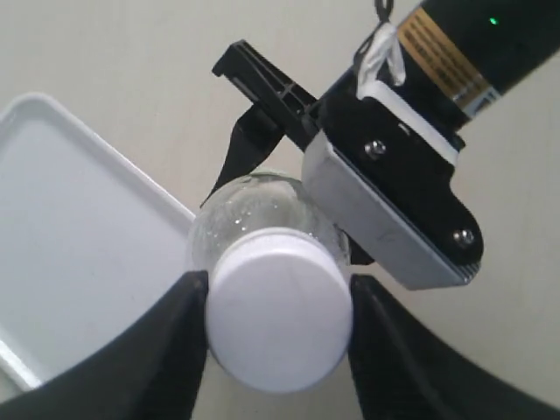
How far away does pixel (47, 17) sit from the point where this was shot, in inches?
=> I'd say 15.1 inches.
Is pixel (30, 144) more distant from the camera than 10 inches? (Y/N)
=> Y.
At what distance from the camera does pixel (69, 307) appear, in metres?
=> 0.354 metres, roughly.
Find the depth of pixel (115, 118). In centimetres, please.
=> Roughly 36.8 centimetres from the viewpoint.
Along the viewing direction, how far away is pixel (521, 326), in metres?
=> It's about 0.317 metres away.
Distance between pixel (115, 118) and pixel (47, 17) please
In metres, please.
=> It's about 0.115 metres.
